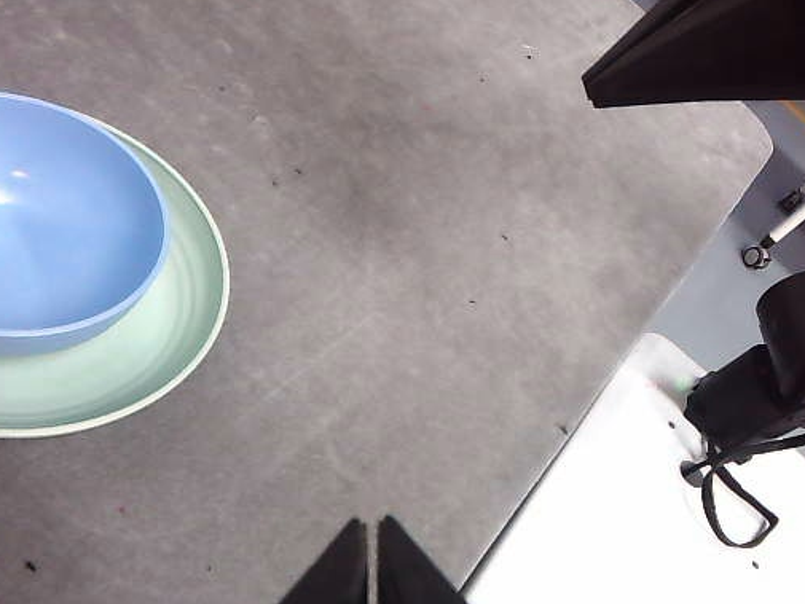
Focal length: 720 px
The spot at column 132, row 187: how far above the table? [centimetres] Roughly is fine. 4
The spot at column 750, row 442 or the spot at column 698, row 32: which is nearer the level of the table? spot at column 750, row 442
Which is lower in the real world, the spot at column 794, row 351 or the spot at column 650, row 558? spot at column 650, row 558
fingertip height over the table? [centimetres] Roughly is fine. 22
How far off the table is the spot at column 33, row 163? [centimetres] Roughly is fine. 3
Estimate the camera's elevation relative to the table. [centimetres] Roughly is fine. 33
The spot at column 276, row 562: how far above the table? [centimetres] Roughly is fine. 0
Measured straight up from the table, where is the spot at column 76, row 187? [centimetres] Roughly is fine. 2
